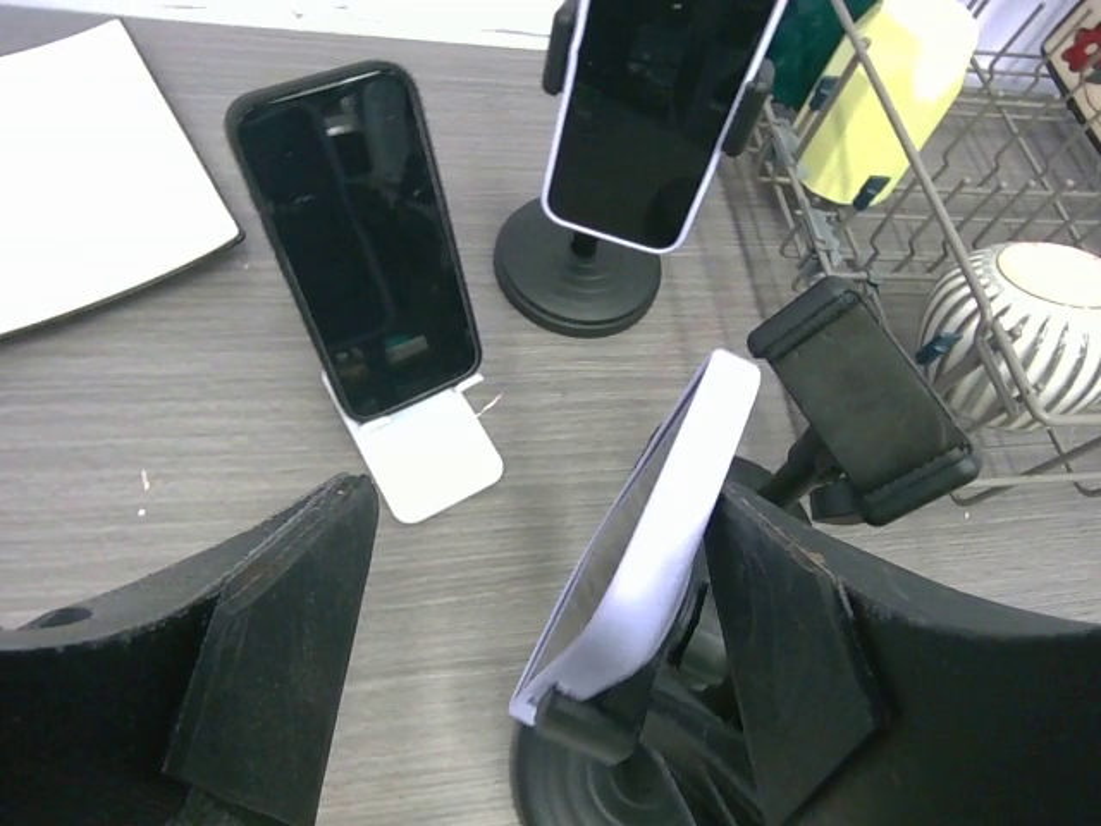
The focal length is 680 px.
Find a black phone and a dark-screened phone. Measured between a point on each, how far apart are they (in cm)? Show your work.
Black phone: at (351, 241), depth: about 28.0 cm
Dark-screened phone: at (652, 102), depth: about 28.8 cm
Gap across the image: about 14.1 cm
Depth gap = 28.8 - 28.0 = 0.8 cm
Total distance = sqrt(gap across the image^2 + depth gap^2) = sqrt(14.1^2 + 0.8^2) = 14.1 cm
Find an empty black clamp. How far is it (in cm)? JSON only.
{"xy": [862, 403], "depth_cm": 20.9}
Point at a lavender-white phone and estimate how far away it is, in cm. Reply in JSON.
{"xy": [664, 515], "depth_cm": 13.4}
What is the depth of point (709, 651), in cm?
17.0
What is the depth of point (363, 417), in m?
0.32
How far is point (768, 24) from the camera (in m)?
0.26
